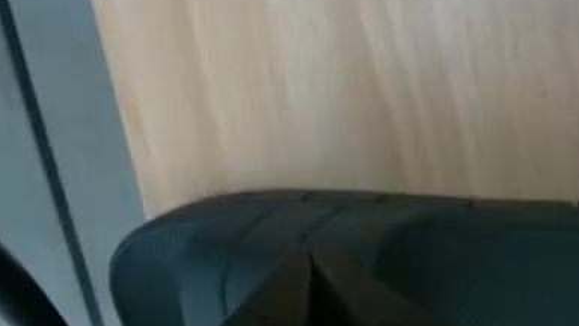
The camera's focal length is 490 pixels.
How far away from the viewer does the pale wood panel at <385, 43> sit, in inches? Approx. 5.4 inches
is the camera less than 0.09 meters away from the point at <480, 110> No
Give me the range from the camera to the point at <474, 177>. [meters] Approx. 0.138 meters
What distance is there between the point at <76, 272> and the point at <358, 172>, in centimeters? Approx. 195.5 centimeters
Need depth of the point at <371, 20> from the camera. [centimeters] Approx. 13.7 centimeters
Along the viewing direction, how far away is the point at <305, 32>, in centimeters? Approx. 14.7 centimeters
